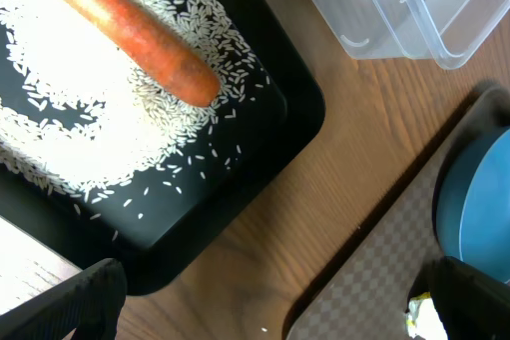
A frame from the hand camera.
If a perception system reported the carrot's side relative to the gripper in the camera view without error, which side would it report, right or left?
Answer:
left
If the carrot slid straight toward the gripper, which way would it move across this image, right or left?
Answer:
right
